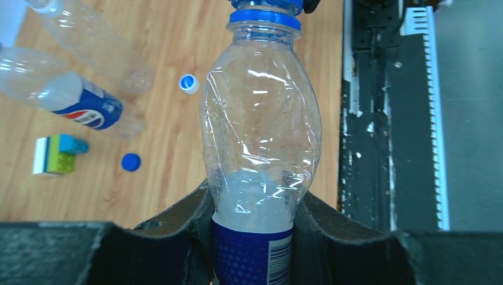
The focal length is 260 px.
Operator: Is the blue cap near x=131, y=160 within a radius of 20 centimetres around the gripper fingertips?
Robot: No.
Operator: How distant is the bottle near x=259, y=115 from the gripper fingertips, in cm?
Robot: 6.3 centimetres.
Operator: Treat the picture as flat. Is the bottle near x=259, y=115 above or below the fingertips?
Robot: Above.
